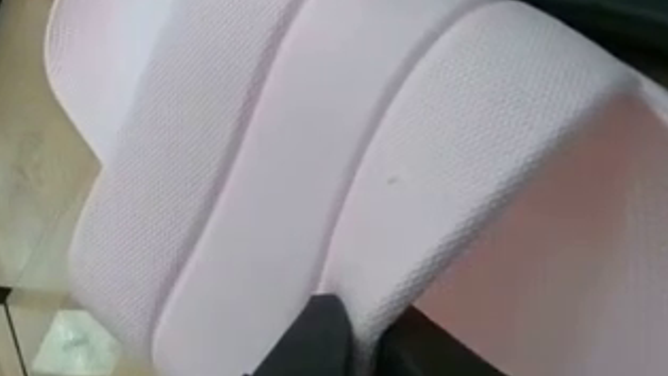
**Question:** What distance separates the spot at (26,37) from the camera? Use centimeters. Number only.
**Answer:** 40.6

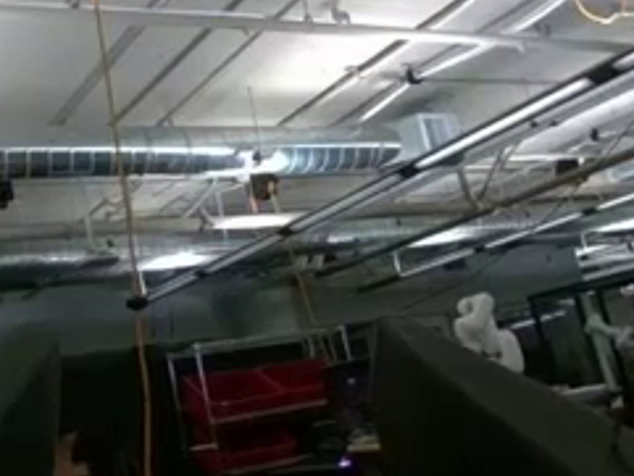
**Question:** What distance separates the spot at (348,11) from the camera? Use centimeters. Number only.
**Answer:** 394.6

